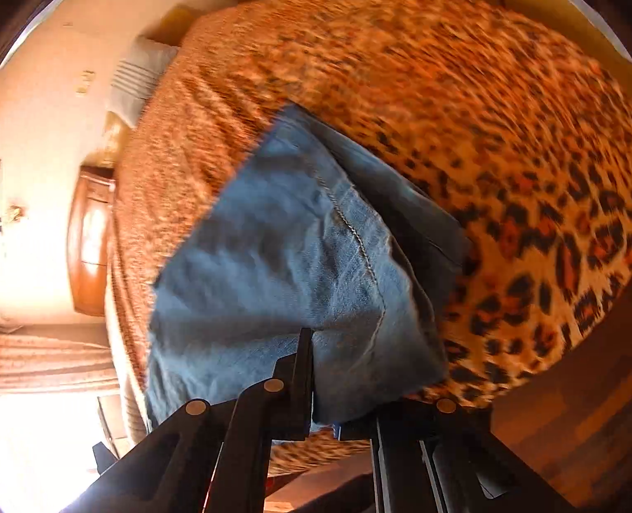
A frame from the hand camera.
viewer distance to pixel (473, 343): 0.116 m.
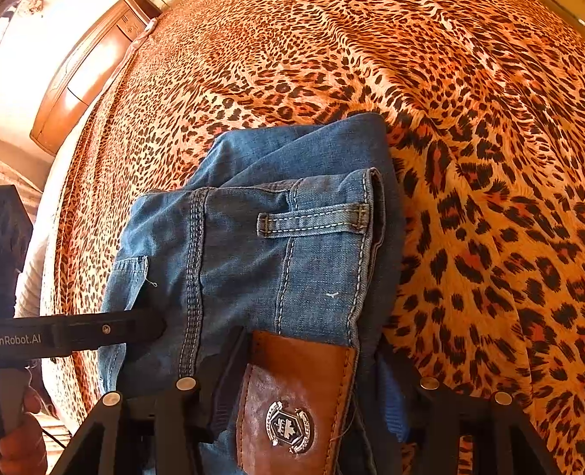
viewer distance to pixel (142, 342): 0.135 m.
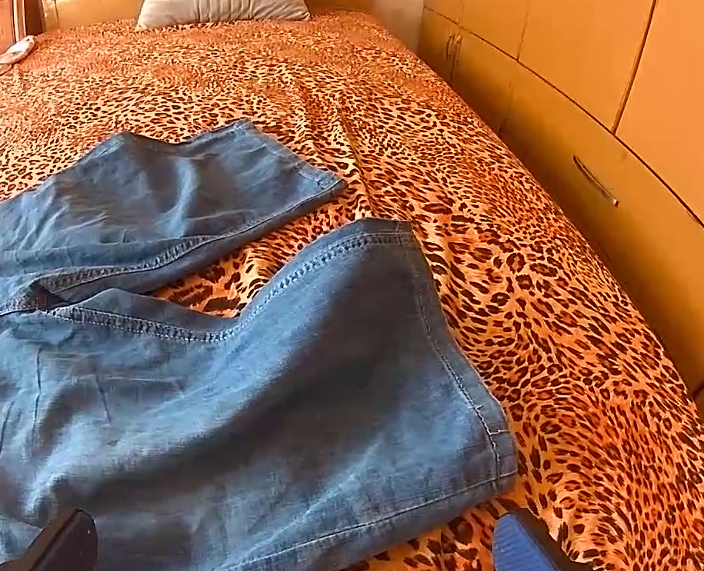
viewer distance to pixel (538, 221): 0.509 m.
